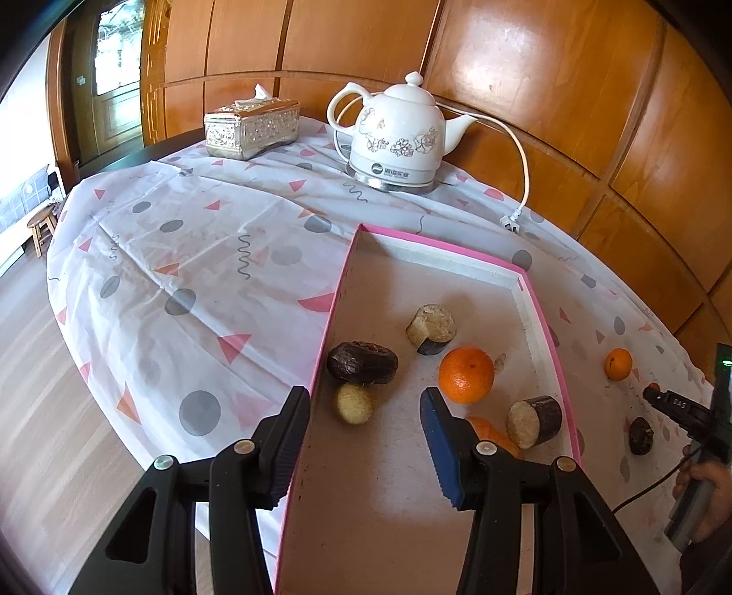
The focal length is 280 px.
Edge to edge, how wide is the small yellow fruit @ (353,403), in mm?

Something like 22 mm.

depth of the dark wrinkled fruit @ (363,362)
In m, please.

About 0.157 m.

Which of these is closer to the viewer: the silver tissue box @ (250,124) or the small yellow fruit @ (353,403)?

The small yellow fruit, I think.

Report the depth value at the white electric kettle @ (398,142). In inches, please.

Roughly 13.4 in.

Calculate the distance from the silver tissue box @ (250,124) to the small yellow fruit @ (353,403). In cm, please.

The distance is about 48.7 cm.

